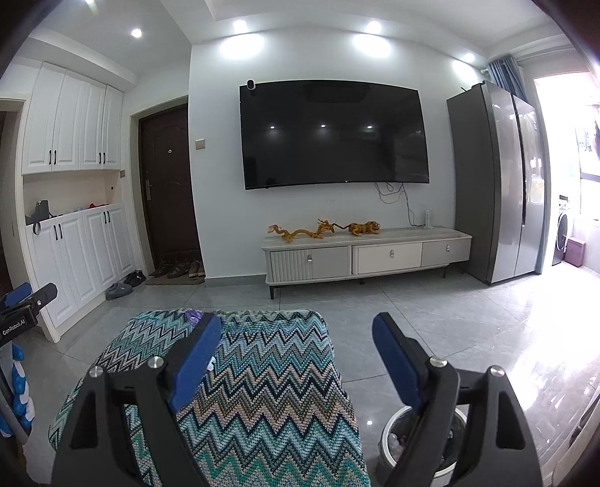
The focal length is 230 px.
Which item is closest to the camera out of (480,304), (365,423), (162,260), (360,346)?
(365,423)

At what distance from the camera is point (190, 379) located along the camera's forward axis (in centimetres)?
7.9

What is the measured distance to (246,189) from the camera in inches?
69.66

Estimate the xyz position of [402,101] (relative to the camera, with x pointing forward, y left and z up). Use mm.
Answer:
(1522, -918, 1310)

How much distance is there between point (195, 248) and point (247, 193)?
3.866 feet

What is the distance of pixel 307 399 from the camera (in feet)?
1.14

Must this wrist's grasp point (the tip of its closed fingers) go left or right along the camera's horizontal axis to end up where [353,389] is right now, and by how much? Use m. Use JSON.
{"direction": "right", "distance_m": 0.241}

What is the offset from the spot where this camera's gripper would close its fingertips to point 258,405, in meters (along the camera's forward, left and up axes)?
(0.207, 0.068, -0.232)

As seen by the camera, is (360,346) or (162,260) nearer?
(360,346)

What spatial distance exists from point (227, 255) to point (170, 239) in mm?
1121

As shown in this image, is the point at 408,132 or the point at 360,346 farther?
the point at 408,132

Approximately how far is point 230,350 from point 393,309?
1245 millimetres

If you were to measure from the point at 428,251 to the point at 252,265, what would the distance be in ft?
4.89

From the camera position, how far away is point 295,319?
1.951 ft

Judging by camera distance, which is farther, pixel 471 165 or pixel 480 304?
pixel 471 165

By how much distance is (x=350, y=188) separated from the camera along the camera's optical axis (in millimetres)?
1794

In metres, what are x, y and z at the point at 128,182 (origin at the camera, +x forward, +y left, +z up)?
(2.070, 1.957, 0.815)

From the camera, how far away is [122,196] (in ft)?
6.89

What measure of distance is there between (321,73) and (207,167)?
1.27 meters

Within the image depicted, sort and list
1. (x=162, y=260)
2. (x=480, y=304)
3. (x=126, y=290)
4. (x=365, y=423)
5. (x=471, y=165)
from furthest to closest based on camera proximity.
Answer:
(x=162, y=260) > (x=126, y=290) > (x=471, y=165) > (x=480, y=304) > (x=365, y=423)

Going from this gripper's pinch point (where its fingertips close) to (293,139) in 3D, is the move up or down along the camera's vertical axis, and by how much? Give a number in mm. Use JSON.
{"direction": "up", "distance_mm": 905}

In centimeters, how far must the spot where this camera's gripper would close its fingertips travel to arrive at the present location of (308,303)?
153.4

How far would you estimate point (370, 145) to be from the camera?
1649 millimetres

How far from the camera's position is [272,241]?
1.72 metres

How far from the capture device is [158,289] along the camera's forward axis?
200.3cm

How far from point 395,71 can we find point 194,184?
6.954ft

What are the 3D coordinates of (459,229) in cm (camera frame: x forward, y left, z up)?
(184.6, -160.2, 22.3)
